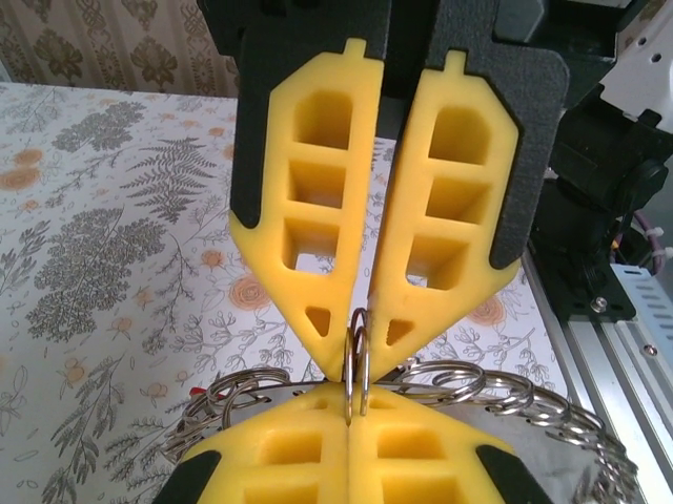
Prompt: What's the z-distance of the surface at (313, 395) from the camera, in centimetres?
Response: Around 8.3 cm.

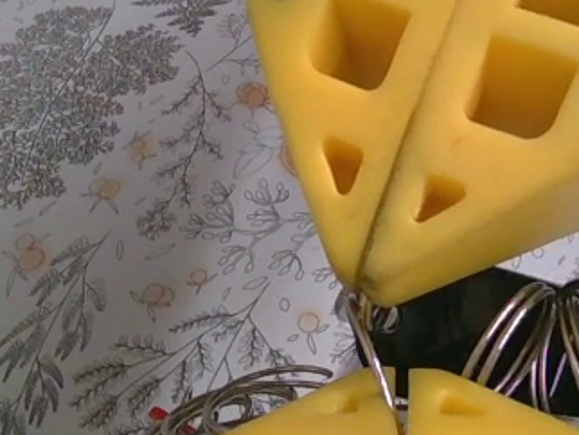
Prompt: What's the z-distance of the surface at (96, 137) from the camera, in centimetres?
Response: Around 38.1 cm.

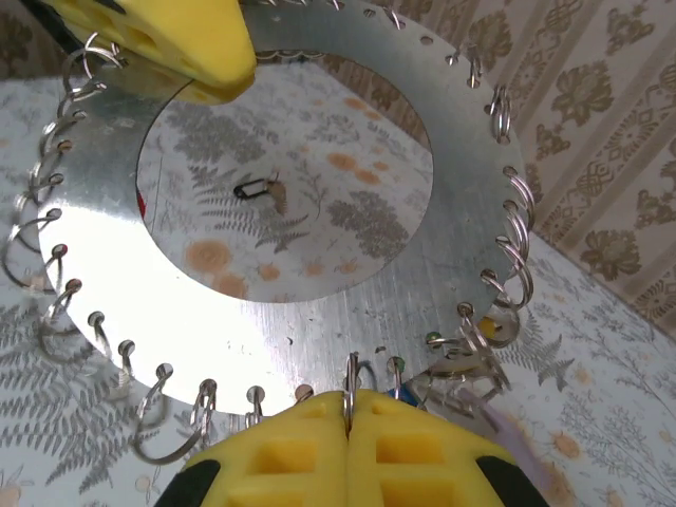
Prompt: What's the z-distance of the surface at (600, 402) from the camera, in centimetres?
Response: Around 36.9 cm.

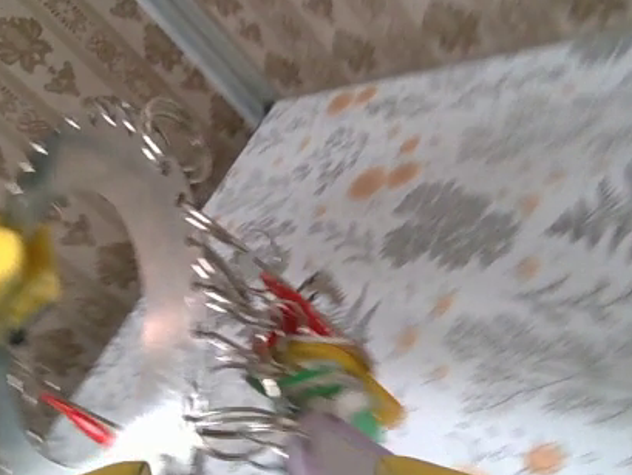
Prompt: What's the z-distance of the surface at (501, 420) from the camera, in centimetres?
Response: Around 36.3 cm.

